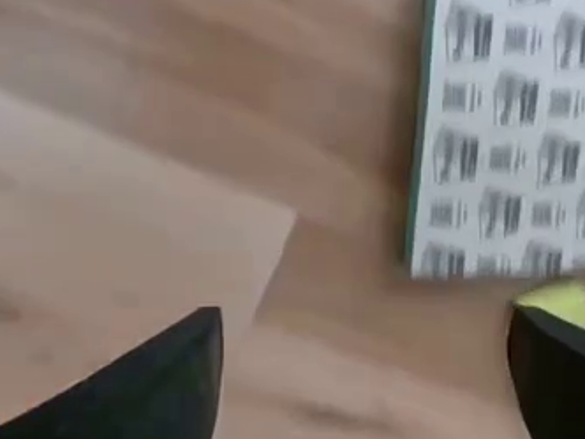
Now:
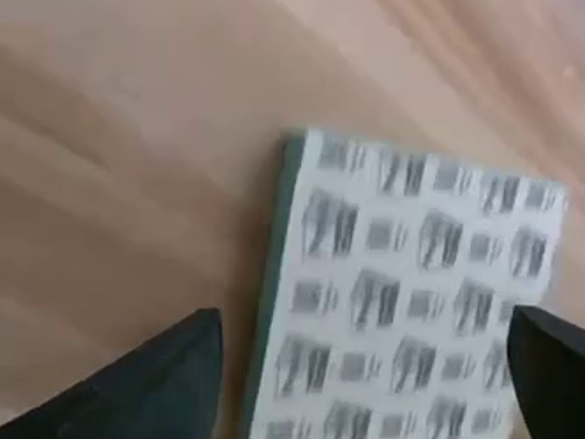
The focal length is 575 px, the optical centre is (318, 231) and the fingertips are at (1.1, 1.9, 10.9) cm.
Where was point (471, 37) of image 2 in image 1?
out of view
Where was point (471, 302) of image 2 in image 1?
out of view
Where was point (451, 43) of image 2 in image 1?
out of view
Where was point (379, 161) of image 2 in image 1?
out of view
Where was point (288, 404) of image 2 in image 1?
[445, 189]
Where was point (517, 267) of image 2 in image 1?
out of view
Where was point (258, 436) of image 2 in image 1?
[423, 215]
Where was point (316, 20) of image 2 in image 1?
out of view
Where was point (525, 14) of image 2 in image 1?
out of view
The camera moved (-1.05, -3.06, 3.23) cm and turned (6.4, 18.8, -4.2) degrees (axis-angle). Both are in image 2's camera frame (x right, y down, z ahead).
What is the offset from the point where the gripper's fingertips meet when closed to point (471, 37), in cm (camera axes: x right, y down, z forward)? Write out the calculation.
Same point in image 1: out of view, so can't triangulate
Depth by eye ≈ 13.3 cm
Right of the camera = (x − centre x) × depth / focal length = (471 − 318) × 13.3 / 575 = 3.5 cm
Down from the camera = (y − centre y) × depth / focal length = (37 − 231) × 13.3 / 575 = -4.5 cm
From the fingertips = (right, down, depth) − fingertips = (3.5, -4.5, 13.3) − (1.1, 1.9, 10.9) = (2.4, -6.4, 2.4) cm
If I closed now, would that point be between the fingertips? no
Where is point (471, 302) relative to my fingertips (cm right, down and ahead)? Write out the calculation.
Same point in image 1: out of view, so can't triangulate
Depth by eye ≈ 14.2 cm
Right of the camera = (x − centre x) × depth / focal length = (471 − 318) × 14.2 / 575 = 3.8 cm
Down from the camera = (y − centre y) × depth / focal length = (302 − 231) × 14.2 / 575 = 1.8 cm
From the fingertips = (right, down, depth) − fingertips = (3.8, 1.8, 14.2) − (1.1, 1.9, 10.9) = (2.7, -0.1, 3.3) cm
If I closed now, would that point be between the fingertips? no
